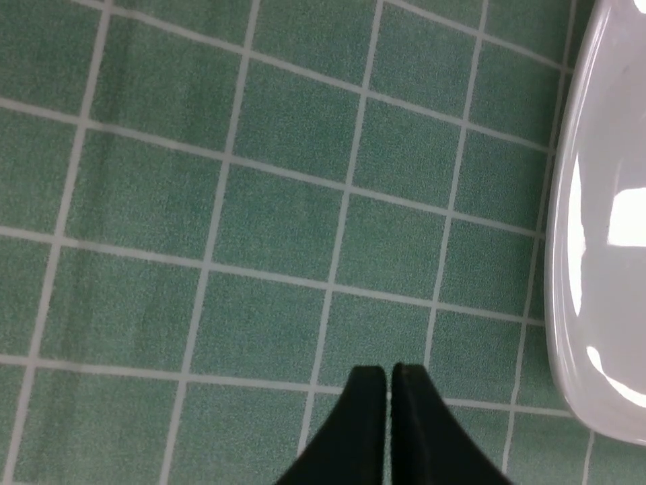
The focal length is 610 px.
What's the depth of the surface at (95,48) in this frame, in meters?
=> 0.21
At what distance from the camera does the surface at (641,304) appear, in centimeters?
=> 29
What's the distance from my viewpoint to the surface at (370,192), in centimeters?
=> 25
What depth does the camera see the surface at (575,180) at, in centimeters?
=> 27
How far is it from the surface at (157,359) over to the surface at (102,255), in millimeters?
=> 40
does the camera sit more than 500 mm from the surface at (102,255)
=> no
